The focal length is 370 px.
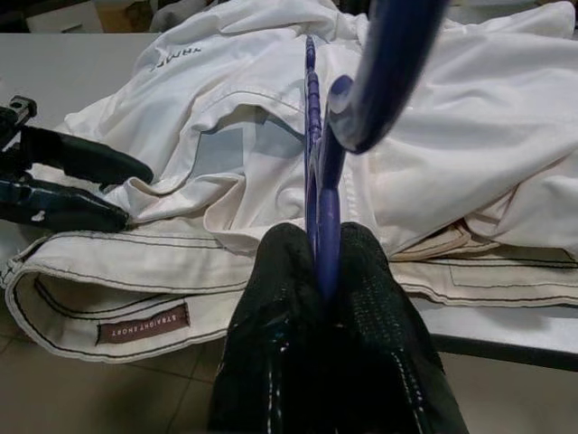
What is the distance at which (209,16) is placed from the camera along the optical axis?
12.97 inches

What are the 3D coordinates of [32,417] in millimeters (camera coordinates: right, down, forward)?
(-557, 452, 813)

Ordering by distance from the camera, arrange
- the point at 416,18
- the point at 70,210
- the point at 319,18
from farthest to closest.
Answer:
the point at 319,18 → the point at 70,210 → the point at 416,18

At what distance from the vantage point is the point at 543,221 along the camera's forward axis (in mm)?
202

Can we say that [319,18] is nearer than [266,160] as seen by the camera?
No

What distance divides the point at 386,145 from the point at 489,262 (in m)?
0.10

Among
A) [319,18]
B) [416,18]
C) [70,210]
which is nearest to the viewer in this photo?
[416,18]

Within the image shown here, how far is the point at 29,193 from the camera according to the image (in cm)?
19.1

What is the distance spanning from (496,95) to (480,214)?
7.8 centimetres

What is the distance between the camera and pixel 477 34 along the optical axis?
248 mm

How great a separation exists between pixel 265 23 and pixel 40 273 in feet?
0.85

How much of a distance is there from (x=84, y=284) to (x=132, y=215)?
48 mm

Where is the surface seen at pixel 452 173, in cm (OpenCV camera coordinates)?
(9.5, -2.2, 20.7)

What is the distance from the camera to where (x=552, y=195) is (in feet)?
0.65

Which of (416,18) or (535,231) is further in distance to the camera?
(535,231)

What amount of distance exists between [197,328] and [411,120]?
0.597 feet

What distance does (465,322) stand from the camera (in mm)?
206

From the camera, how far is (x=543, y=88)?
23.3cm

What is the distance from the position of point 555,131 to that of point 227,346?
0.22 metres

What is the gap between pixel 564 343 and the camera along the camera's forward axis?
7.66 inches

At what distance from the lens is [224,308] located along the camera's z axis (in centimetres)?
21.7

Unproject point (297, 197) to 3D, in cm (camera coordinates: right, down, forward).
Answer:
(0.7, -0.9, 22.5)

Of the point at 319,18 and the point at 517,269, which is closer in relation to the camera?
the point at 517,269
